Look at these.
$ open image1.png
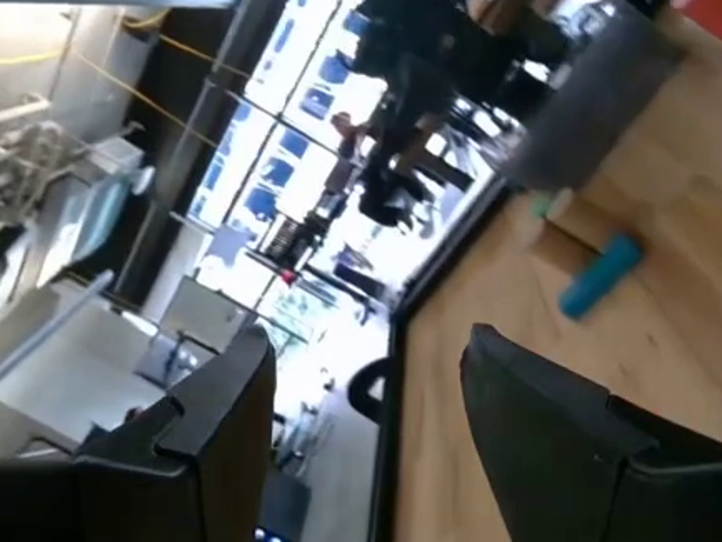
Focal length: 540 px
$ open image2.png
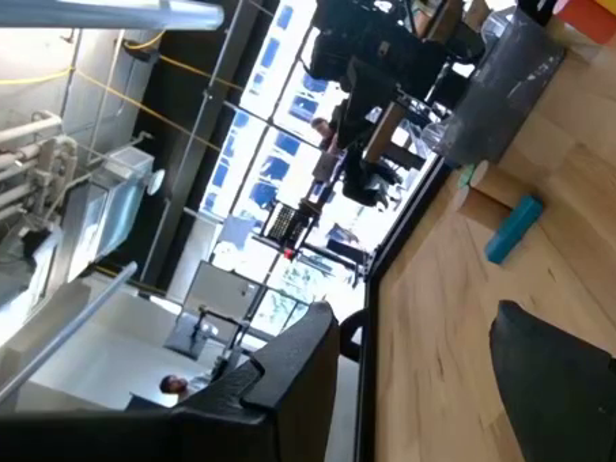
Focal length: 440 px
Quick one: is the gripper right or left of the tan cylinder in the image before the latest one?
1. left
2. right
1
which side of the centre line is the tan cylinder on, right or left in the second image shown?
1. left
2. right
2
